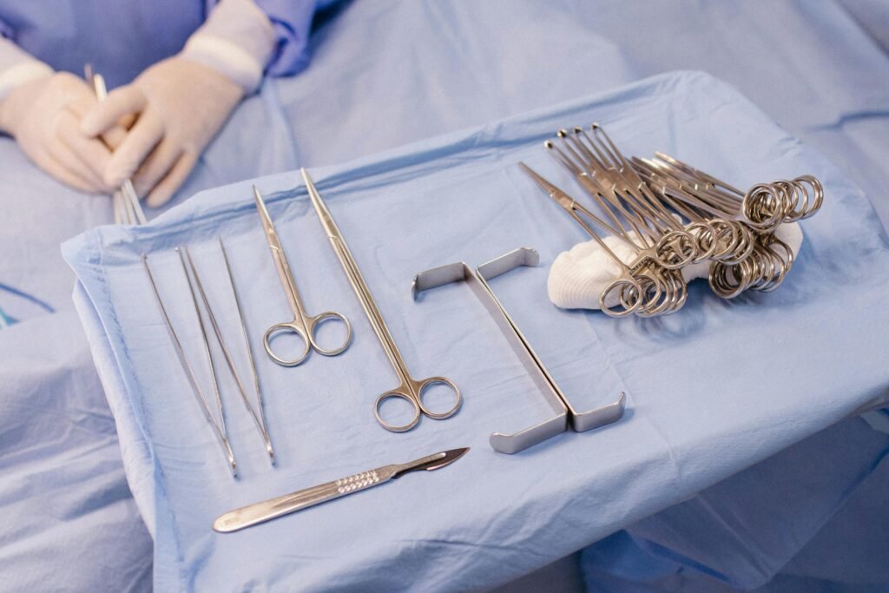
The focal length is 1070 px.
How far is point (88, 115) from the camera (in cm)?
96.0
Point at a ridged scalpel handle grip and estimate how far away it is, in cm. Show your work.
Pixel: (300, 499)
Opposite edges: (214, 526), (393, 470)
Span in pixels = √((393 - 214)² + (526 - 470)²) = 188 px
Actual span ≈ 11.5 cm
Depth = focal length × actual span / span in pixels = 1070 × 11.5 / 188 = 65.5 cm
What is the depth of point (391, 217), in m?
0.81
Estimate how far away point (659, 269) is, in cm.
72.7
